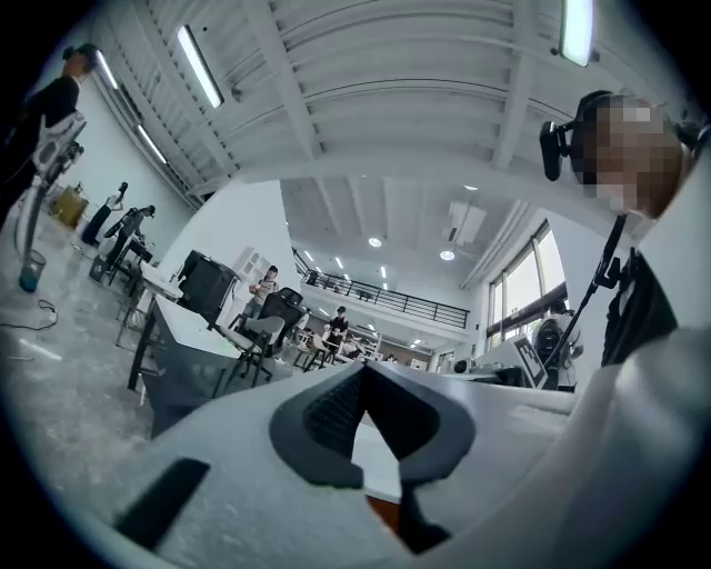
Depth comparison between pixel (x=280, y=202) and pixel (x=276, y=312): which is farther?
Pixel (x=280, y=202).

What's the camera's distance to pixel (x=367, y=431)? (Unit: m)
About 0.56 meters.

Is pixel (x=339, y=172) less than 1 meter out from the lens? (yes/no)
No.

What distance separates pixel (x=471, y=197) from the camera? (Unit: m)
About 3.93 meters.

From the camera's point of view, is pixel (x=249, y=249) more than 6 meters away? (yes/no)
No.

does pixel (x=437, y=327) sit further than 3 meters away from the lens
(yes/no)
Yes.

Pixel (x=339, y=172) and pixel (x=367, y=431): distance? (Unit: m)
About 2.13 meters.

